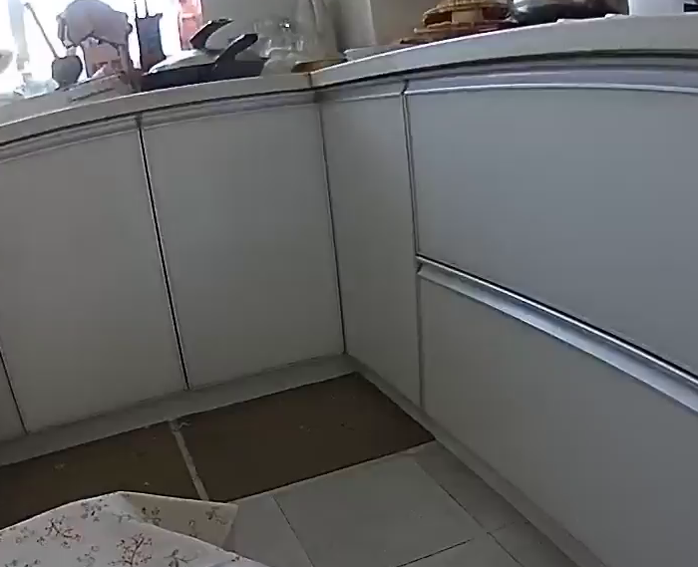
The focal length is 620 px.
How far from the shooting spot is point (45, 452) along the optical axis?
1319 millimetres

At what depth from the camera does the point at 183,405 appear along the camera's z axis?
56.74 inches

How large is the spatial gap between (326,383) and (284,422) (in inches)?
7.87

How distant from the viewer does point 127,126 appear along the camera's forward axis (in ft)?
4.038

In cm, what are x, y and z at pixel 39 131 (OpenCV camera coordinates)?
(-62.2, -35.1, 114.7)

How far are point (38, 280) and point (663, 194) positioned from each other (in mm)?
1176

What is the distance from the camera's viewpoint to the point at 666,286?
610 millimetres

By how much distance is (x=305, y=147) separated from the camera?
1.403 metres

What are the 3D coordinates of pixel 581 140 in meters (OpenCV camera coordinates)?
(0.277, -0.183, 0.692)

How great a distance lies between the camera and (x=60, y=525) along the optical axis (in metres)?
0.625

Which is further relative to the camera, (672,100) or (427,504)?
(427,504)

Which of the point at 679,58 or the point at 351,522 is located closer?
the point at 679,58

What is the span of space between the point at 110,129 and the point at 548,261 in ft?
3.009

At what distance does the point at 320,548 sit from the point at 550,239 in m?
0.625

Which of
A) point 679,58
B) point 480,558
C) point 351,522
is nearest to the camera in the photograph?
point 679,58

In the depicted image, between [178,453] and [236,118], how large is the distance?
2.502ft

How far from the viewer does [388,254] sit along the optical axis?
1241 mm

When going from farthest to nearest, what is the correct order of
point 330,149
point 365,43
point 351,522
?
point 365,43
point 330,149
point 351,522

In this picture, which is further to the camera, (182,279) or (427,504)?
(182,279)

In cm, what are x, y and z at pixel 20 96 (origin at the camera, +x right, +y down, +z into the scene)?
(-95.0, -62.3, 162.0)

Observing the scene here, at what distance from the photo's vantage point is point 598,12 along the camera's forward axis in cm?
94.1

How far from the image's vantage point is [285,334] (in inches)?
58.88

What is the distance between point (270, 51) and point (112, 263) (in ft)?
2.400
